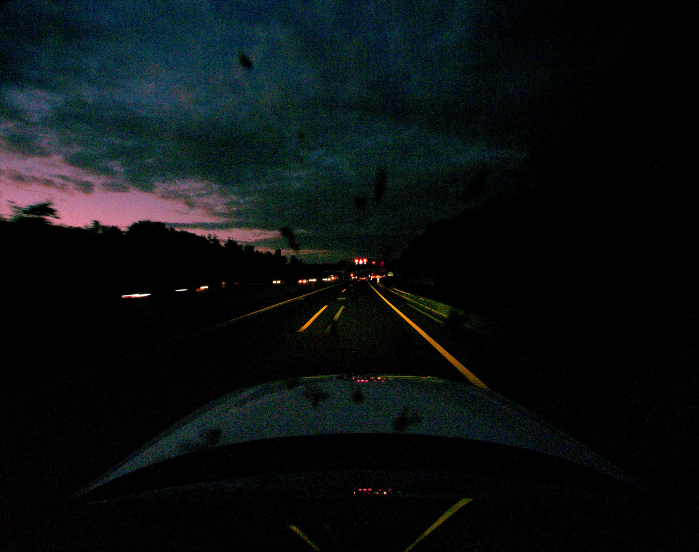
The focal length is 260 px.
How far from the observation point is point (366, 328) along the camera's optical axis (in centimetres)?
757

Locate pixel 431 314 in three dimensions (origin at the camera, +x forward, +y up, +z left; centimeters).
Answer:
(1013, -151, -300)

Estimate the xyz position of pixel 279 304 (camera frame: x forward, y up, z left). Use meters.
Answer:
(14.59, -1.68, 4.20)

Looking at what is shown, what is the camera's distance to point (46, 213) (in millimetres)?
34968

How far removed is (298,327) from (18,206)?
5178cm

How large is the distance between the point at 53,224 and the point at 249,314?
147 feet

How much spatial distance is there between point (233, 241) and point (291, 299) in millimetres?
67745

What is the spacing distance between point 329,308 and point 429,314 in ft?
16.3

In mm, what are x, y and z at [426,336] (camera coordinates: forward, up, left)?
(6410, -1505, -1765)

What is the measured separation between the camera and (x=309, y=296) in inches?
782

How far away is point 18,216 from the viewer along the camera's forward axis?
3498cm

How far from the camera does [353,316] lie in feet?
32.8

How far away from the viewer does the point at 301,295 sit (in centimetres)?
2175

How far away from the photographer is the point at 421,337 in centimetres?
648

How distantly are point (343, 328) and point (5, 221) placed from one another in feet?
179

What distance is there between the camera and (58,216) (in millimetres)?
36830

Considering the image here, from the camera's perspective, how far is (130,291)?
36.8m

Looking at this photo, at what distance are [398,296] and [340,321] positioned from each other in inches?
410
